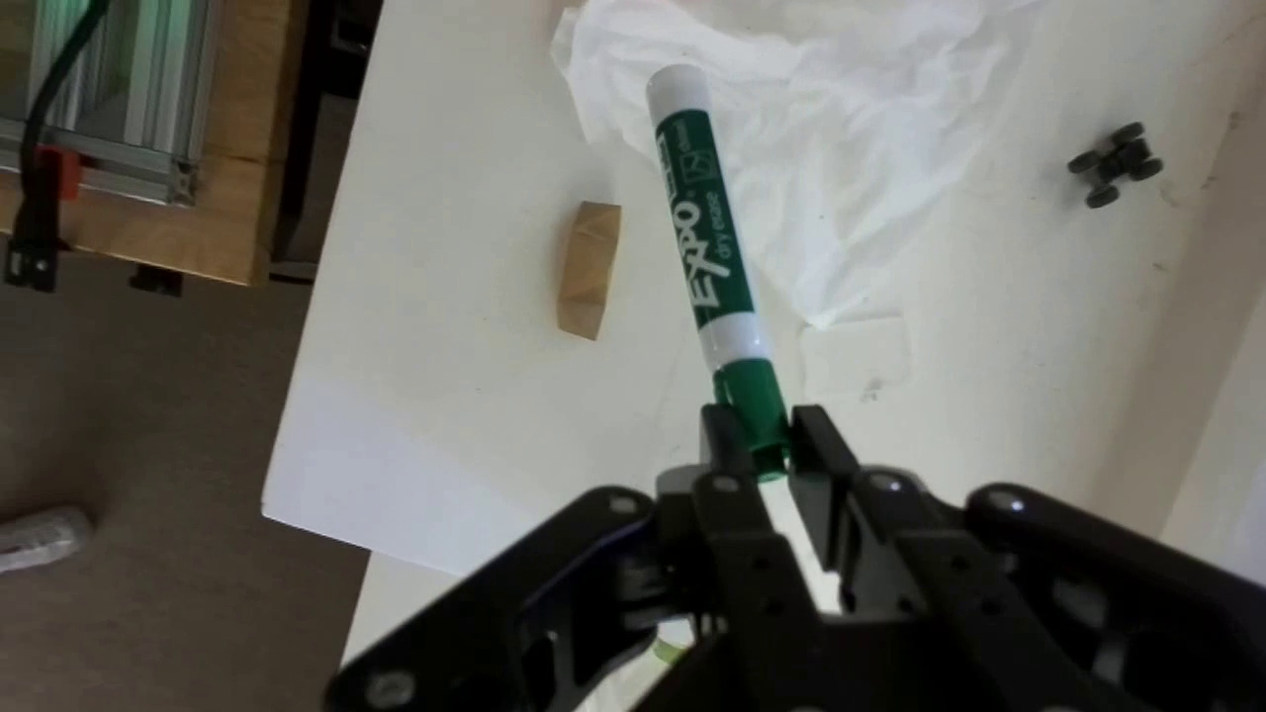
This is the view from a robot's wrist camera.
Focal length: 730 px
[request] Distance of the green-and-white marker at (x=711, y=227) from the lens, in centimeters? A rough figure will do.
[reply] 19 centimeters.
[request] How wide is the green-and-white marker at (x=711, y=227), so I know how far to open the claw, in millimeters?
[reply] 16 millimeters.
